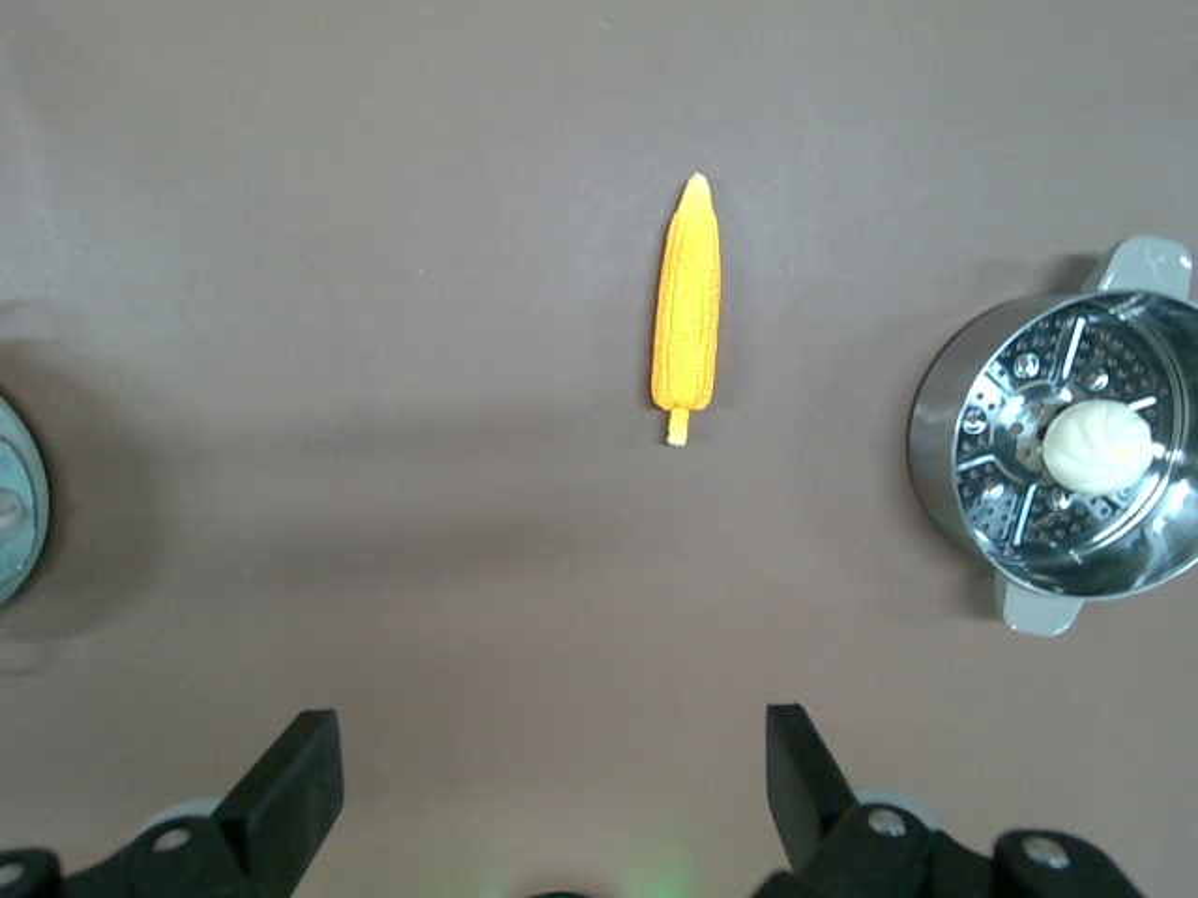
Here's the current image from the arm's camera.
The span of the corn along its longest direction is 211 mm.
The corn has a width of 48 mm.
